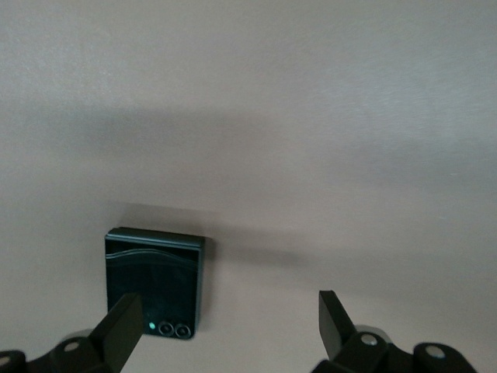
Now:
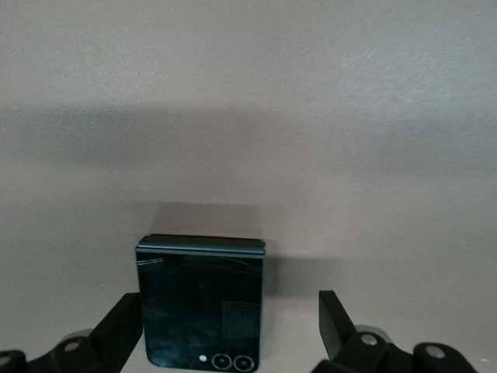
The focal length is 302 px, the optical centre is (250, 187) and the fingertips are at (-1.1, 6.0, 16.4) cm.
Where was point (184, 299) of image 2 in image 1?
[139, 278]
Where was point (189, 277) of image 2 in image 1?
[143, 261]
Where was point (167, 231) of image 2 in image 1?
[132, 225]
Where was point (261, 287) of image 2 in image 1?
[197, 272]
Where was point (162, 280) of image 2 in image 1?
[124, 262]
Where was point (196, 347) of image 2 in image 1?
[147, 317]
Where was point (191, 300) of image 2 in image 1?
[144, 279]
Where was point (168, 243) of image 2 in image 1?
[130, 234]
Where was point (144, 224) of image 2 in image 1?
[113, 219]
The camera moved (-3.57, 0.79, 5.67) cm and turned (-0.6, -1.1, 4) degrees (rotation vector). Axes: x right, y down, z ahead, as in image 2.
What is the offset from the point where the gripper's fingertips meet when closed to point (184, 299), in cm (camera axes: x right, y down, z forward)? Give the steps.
In image 1: (139, 278)
Lens distortion: small
With the camera's turn undone = (139, 278) rotated by (0.6, 1.1, -4) degrees = (152, 281)
Shift in x = 152 - 184 = -32 px
Pixels from centre = 152 - 250 = -98 px
Depth = (focal length * move right - pixels from centre * move ahead) / shift = (302 * (-3.57) - (-98) * 5.67) / (-32) = (-1078.14 - (-555.66)) / (-32) = -522.48 / (-32) = 16.3 cm
Right of the camera = (x - centre x) * depth / focal length = (184 - 250) * 16.3 / 302 = -3.6 cm
Down from the camera = (y - centre y) * depth / focal length = (299 - 187) * 16.3 / 302 = 6.0 cm
From the fingertips = (right, down, depth) - fingertips = (-3.6, 6.0, 16.3) - (-1.1, 6.0, 16.4) = (-2.5, 0.0, -0.1) cm
Would closing now pinch that exact spot? maybe
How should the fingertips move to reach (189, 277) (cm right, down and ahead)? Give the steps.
In image 1: (143, 261)
Lens distortion: small
With the camera's turn undone = (143, 261) rotated by (0.6, 1.1, -4) degrees = (155, 264)
Shift in x = 155 - 189 = -34 px
Pixels from centre = 155 - 250 = -95 px
Depth = (focal length * move right - pixels from centre * move ahead) / shift = (302 * (-3.57) - (-95) * 5.67) / (-34) = (-1078.14 - (-538.65)) / (-34) = -539.49 / (-34) = 15.9 cm
Right of the camera = (x - centre x) * depth / focal length = (189 - 250) * 15.9 / 302 = -3.2 cm
Down from the camera = (y - centre y) * depth / focal length = (277 - 187) * 15.9 / 302 = 4.7 cm
From the fingertips = (right, down, depth) - fingertips = (-3.2, 4.7, 15.9) - (-1.1, 6.0, 16.4) = (-2.1, -1.3, -0.5) cm
Would closing now pinch that exact spot? maybe
